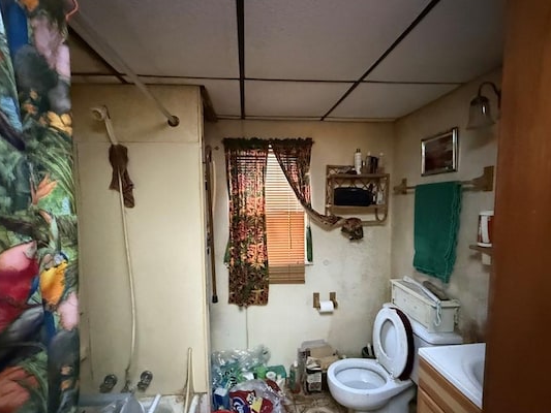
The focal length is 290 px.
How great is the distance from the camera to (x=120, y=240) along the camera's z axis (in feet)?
5.23

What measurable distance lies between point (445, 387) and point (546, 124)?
1.07 metres

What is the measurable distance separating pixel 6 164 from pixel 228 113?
1.78 m

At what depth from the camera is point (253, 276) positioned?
7.65ft

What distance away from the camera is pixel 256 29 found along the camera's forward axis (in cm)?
110

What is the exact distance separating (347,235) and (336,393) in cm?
117

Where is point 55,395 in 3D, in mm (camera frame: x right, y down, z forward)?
(-457, 394, 577)

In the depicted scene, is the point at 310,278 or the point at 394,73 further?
the point at 310,278

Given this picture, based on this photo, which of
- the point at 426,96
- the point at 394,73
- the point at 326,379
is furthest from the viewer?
the point at 326,379

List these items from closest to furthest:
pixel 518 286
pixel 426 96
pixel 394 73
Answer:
1. pixel 518 286
2. pixel 394 73
3. pixel 426 96

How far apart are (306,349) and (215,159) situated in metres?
1.73

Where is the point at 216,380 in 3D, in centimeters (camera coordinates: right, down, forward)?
(-44, 129, 208)

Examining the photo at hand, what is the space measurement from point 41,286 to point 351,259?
2.23 m

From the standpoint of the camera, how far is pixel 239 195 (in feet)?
7.55

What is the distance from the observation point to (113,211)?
1.59 m

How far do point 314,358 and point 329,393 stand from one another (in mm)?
290

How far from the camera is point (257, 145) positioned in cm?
232

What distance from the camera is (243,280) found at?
7.61 feet

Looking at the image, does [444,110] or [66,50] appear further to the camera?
[444,110]

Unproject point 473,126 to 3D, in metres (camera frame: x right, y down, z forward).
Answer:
(0.98, -0.39, 1.49)

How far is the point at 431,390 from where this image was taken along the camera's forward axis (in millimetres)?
1225

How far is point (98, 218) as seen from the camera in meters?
1.58

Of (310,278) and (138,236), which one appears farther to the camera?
(310,278)
